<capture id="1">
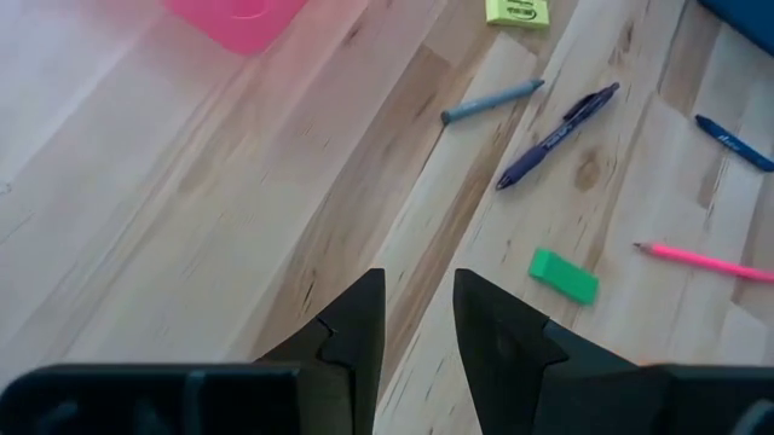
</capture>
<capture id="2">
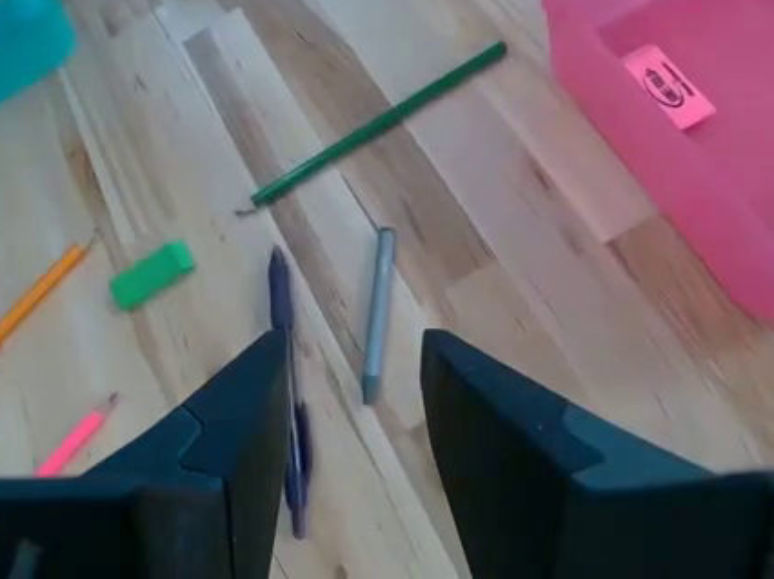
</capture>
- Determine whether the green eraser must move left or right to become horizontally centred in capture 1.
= left
